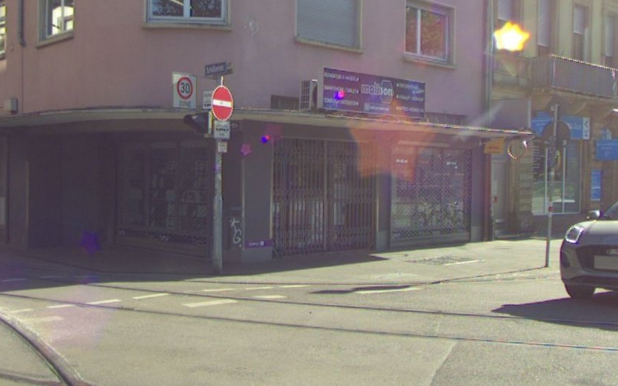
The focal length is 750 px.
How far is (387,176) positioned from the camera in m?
18.6

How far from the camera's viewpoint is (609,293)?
10856mm

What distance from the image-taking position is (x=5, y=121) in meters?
17.3

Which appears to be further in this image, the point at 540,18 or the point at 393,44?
the point at 540,18

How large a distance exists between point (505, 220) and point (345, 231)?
747 cm

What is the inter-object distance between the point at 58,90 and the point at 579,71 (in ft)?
52.9

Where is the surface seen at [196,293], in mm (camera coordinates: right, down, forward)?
(-1443, 1246, 9535)

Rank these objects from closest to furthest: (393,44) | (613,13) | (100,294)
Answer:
(100,294)
(393,44)
(613,13)

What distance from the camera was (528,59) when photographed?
2339 centimetres

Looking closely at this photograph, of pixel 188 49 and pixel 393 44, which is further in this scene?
pixel 393 44

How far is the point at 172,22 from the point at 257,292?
674 centimetres

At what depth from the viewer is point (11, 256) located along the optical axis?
44.3ft

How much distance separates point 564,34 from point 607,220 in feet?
52.3

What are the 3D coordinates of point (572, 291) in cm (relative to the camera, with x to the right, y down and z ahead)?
(332, 122, 1041)

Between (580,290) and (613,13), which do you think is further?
(613,13)

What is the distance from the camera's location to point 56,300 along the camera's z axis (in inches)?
338

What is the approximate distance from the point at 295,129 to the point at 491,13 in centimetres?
845

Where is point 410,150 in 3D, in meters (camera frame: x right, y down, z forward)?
(2.94, -1.24, 23.30)

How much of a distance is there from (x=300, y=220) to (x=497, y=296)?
1027 cm

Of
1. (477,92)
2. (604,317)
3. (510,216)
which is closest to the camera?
(604,317)

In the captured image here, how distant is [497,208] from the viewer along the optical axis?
2239 centimetres

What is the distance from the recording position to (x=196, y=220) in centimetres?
1601

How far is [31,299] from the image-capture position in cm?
868
